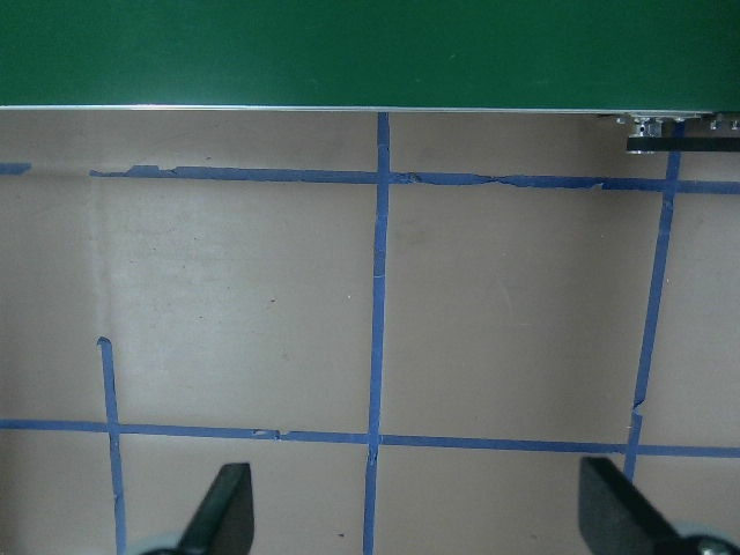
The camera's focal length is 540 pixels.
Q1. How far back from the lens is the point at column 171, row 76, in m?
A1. 0.371 meters

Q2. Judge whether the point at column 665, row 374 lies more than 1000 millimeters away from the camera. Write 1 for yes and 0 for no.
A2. 0

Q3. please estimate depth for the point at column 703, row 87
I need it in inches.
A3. 14.2 inches

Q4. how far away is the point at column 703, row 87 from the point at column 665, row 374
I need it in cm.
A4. 24.9 centimeters

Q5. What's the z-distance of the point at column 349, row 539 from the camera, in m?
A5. 0.526 meters

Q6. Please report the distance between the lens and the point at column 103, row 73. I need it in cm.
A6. 37.2 centimeters

